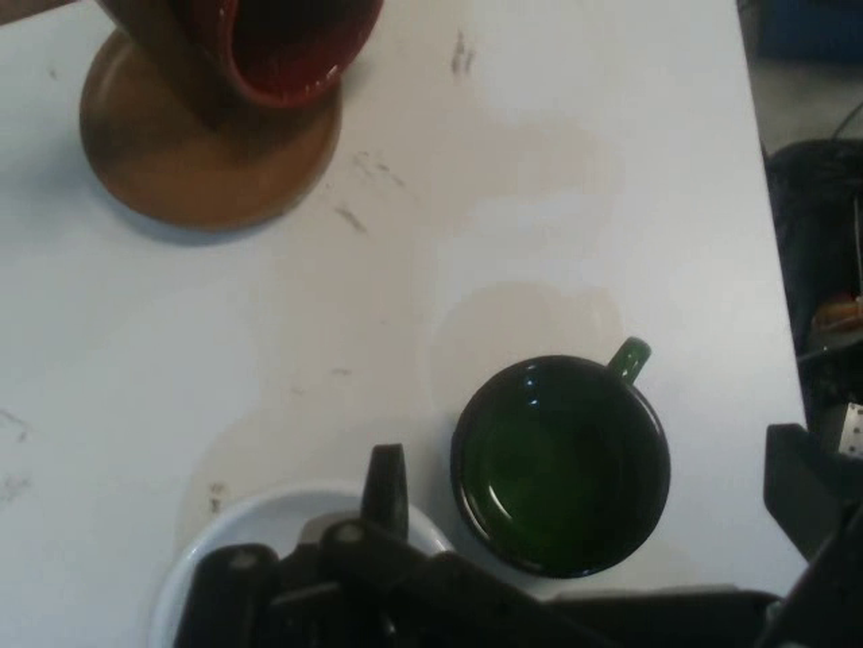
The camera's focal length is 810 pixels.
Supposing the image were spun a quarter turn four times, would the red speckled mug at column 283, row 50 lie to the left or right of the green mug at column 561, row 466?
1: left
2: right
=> 1
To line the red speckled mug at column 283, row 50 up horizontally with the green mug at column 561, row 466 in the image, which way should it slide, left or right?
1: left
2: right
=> 2
